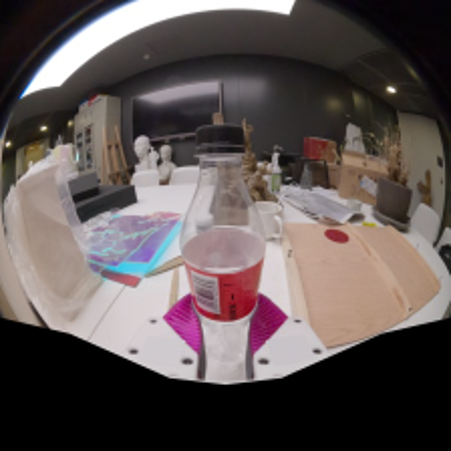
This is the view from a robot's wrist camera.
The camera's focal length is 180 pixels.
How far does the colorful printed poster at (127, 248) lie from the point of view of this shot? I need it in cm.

40.1 centimeters

